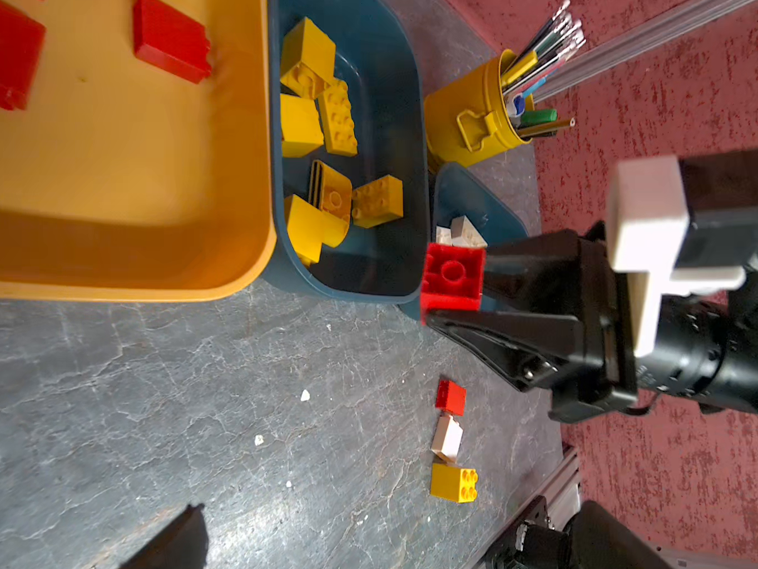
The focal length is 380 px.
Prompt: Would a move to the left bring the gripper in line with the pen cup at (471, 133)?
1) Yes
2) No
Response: 2

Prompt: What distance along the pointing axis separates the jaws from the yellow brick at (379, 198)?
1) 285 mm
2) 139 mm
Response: 1

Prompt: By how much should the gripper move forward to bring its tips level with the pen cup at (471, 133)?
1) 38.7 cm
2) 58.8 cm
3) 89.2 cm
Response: 1

